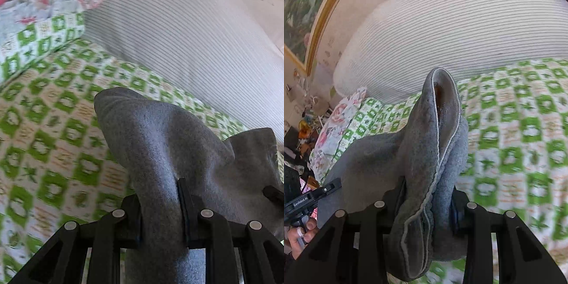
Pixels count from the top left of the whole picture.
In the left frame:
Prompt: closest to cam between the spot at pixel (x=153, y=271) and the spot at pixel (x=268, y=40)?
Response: The spot at pixel (x=153, y=271).

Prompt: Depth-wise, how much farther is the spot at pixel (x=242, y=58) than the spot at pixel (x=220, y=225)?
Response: Approx. 298mm.

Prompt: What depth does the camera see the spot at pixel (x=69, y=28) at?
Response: Approx. 265mm.

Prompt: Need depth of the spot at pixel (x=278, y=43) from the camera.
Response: Approx. 278mm.

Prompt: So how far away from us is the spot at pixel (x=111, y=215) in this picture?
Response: Approx. 76mm.

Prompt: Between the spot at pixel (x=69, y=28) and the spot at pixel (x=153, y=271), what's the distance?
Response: Approx. 412mm.

